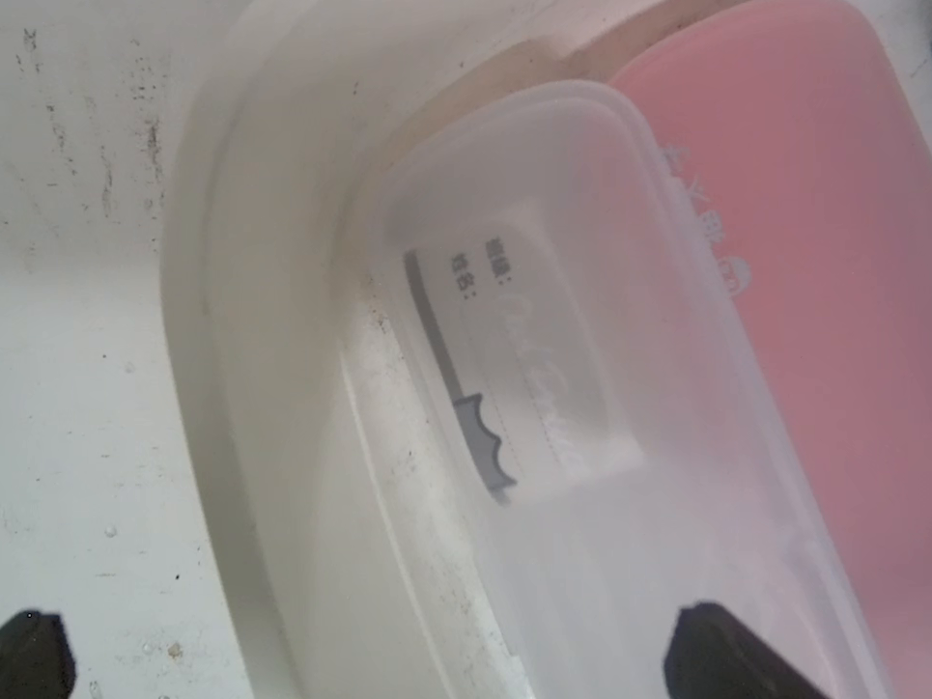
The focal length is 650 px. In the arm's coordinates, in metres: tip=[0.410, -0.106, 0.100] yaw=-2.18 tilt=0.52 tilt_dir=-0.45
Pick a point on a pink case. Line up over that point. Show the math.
Pink case: at (907, 388)
Spot straight below the gripper: (403, 474)
Gap right in the picture ≈ 0.122 m
Gap up in the picture ≈ 0.026 m
Picture right, in the arm's axes = (cos(yaw), sin(yaw)) = (cos(-2.18), sin(-2.18)) = (-0.572, -0.820)
Picture up, in the arm's axes = (-sin(yaw), cos(yaw)) = (0.820, -0.572)
Move = gap right × picture right + gap up × picture up = 0.122 × (-0.572, -0.820) + 0.026 × (0.820, -0.572) = (-0.048, -0.115) m
New position = tip + move = (0.410, -0.106) + (-0.048, -0.115) = (0.362, -0.221) m
Length of the move = √((-0.048)² + (-0.115)²) = 0.125 m
Already lined up (within 0.02 m)? 0.125 ≥ 0.02, so no
